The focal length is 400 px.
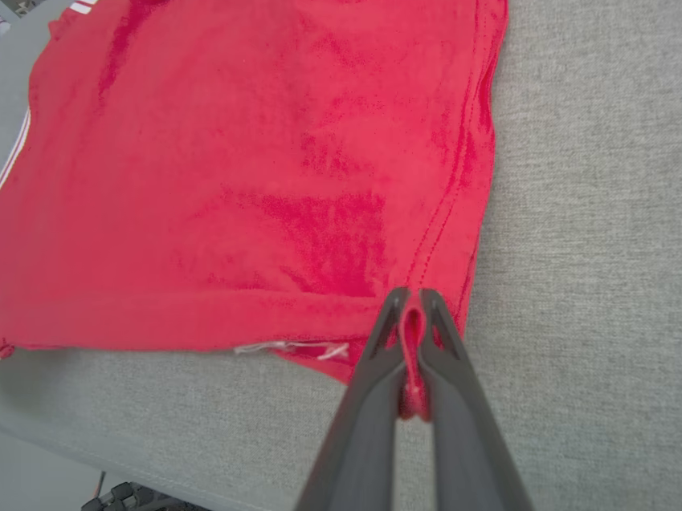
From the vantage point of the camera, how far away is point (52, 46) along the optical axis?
37.4 cm

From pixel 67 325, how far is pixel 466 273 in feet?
0.76

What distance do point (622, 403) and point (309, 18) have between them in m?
0.23

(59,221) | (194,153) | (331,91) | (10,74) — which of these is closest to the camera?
(331,91)

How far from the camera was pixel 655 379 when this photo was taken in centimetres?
11.9

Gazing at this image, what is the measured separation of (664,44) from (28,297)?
38.7 cm

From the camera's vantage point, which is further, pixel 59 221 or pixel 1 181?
pixel 1 181

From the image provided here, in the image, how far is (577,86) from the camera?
0.492ft

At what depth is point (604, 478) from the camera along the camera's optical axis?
4.81 inches

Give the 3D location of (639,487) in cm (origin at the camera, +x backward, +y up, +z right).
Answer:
(-11.6, -7.9, 10.0)

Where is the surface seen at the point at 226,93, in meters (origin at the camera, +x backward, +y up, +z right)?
(-0.244, 0.096, -0.067)

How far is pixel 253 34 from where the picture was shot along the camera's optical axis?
0.24m

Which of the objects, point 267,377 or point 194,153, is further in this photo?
point 194,153

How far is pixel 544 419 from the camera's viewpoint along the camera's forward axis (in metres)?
0.14

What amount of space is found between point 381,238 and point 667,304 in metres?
0.11

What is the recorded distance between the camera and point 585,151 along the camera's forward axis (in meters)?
0.14

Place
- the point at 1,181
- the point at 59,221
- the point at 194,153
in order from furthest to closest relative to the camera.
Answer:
the point at 1,181 → the point at 59,221 → the point at 194,153

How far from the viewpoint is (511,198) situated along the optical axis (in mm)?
154

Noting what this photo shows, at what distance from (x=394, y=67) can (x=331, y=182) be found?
0.06 metres

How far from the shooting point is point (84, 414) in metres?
0.27

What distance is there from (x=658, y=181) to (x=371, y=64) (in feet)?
0.45

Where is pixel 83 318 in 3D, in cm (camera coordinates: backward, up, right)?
(-24.3, -3.6, -14.6)

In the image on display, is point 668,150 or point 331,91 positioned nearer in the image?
point 668,150
